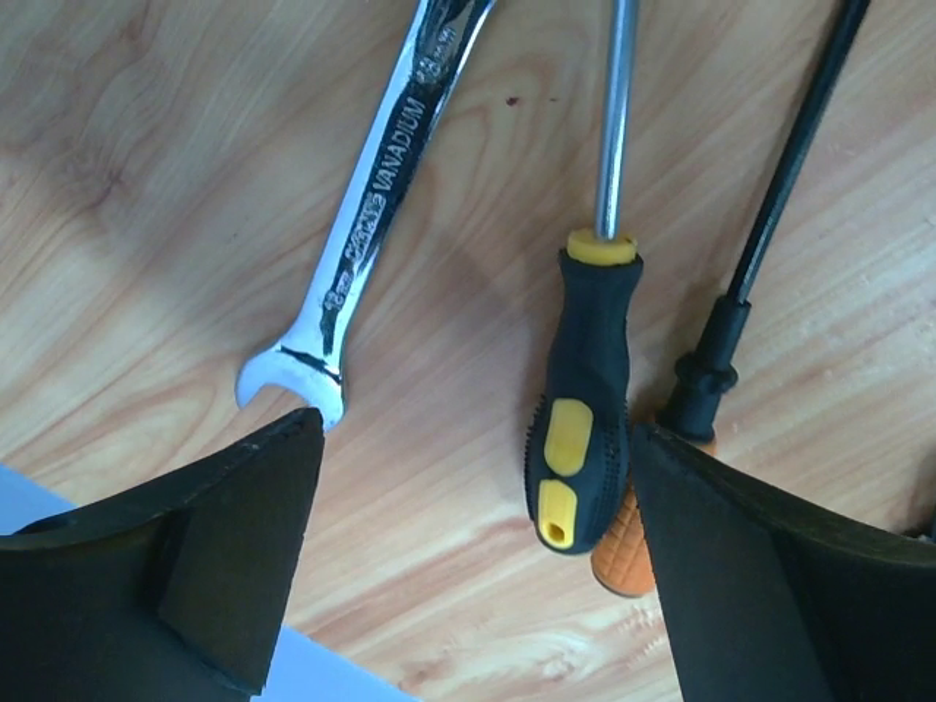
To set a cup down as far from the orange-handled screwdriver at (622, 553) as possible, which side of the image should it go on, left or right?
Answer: left
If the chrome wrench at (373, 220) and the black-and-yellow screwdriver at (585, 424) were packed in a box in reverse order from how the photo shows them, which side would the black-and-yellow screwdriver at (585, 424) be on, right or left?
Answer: left
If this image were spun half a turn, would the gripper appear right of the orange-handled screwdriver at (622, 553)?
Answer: yes
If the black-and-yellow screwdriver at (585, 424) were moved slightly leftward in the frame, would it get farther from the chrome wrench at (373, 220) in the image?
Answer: no
